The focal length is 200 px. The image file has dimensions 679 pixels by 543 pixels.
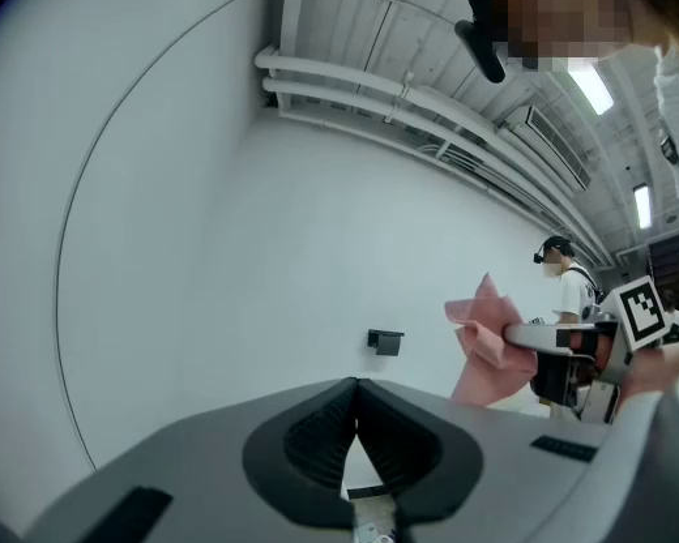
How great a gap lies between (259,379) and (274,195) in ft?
3.419

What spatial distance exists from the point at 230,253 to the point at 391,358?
1.082 metres

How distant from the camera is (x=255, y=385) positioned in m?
0.898

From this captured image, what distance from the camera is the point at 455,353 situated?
3.755ft

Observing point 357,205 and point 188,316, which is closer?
point 188,316

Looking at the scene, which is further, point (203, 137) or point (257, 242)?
point (257, 242)

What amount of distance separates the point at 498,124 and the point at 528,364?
1.910 meters

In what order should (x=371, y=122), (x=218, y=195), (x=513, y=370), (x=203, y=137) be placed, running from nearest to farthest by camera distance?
(x=513, y=370) → (x=203, y=137) → (x=218, y=195) → (x=371, y=122)

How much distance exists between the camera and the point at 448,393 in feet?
3.496

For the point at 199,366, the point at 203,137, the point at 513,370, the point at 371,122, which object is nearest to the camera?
the point at 513,370

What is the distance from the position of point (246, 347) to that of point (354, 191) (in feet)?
3.711

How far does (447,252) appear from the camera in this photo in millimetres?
1297

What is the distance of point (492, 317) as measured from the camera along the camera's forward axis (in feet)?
0.609

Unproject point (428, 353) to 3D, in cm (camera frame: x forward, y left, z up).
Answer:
(110.8, -56.1, -51.4)

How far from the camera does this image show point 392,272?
1178 mm

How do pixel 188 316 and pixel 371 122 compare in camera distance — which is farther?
pixel 371 122

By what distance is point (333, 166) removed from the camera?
4.127 feet

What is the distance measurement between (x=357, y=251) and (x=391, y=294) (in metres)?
0.329

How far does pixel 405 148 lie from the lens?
4.383 feet

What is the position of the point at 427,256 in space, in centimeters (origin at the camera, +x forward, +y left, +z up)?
(125.4, -59.2, 10.7)

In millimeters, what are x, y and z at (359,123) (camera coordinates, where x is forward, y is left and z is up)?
(1399, -146, 1203)

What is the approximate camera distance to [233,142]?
1051 millimetres

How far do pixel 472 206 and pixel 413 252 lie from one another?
81.8 cm
